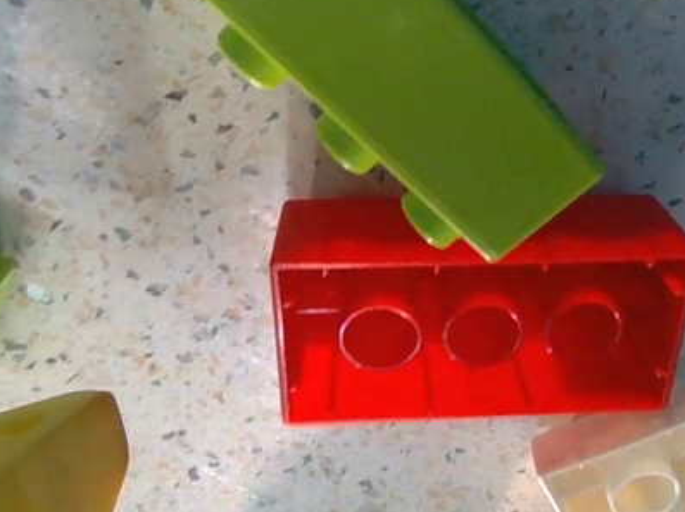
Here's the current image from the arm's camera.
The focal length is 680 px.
> Is the small cream brick at pixel (647, 504) right of the claw?
yes
> Moving the long green brick at pixel (337, 12) horizontally to reach the small cream brick at pixel (647, 504): right or left?
right
> Imagine the robot picked up the long green brick at pixel (337, 12) and placed it at the small cream brick at pixel (647, 504). Would it have moved the object closer to the camera or farther from the camera?
farther
> Horizontal direction for moving the long green brick at pixel (337, 12) to the upturned red brick at pixel (483, 305)? (left/right)
right
> Gripper should approach the long green brick at pixel (337, 12). Up or down in the image?
up
> The small cream brick at pixel (647, 504) stays where it is. Does the long green brick at pixel (337, 12) need to move up or down in the image to get there?
down
> In image coordinates, must the upturned red brick at pixel (483, 305) move up or down to reach the small cream brick at pixel (647, 504)?
down
